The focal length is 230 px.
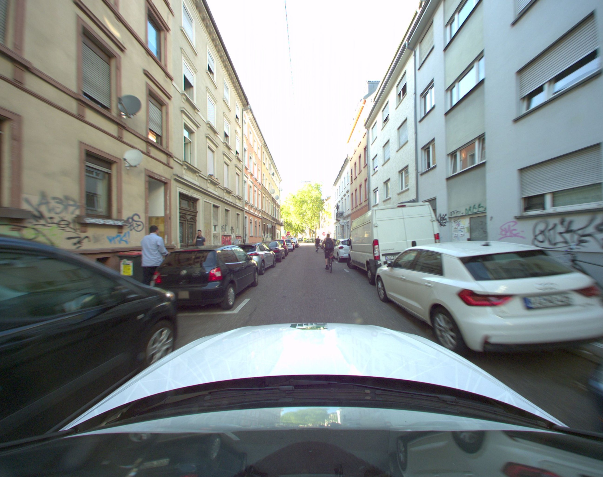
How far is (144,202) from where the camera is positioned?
8.36 metres

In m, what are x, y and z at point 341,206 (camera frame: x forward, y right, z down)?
(38.18, 6.04, -5.17)

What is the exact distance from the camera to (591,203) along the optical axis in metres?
4.75

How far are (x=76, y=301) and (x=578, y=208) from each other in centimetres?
870

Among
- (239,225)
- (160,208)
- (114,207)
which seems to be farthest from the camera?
(239,225)

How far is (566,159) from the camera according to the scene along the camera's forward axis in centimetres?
514

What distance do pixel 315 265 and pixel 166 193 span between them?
813 cm

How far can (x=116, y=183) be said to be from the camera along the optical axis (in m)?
7.19

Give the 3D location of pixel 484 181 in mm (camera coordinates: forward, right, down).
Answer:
(7421, 5898, -1796)

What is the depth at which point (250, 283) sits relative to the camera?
25.4 feet

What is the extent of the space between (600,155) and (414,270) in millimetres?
4550

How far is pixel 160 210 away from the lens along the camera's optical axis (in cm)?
980

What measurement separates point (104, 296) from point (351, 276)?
8.15 m

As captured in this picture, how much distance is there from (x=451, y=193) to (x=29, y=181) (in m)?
12.7

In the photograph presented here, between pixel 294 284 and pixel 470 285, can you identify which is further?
pixel 294 284

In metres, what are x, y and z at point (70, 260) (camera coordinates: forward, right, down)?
(1.84, -1.92, 0.19)

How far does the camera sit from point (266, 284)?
767 cm

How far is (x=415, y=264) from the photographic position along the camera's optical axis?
401cm

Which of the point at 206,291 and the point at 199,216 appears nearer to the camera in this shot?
the point at 206,291

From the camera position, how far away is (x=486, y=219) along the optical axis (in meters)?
7.37

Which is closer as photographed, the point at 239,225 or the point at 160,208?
the point at 160,208

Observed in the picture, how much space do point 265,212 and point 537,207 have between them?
29.2m

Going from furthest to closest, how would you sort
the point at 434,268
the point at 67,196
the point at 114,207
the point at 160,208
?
the point at 160,208 > the point at 114,207 > the point at 67,196 > the point at 434,268
